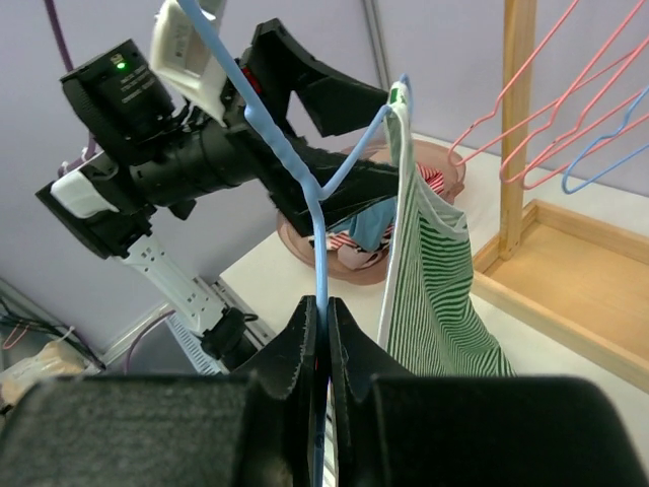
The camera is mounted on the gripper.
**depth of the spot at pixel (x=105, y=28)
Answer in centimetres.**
68.3 cm, roughly.

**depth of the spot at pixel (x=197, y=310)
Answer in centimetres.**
66.2 cm, roughly.

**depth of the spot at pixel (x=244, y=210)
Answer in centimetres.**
103.0 cm, roughly.

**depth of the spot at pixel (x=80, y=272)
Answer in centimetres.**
82.8 cm, roughly.

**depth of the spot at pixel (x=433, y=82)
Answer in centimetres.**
101.7 cm, roughly.

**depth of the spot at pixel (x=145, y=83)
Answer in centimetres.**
27.0 cm, roughly.

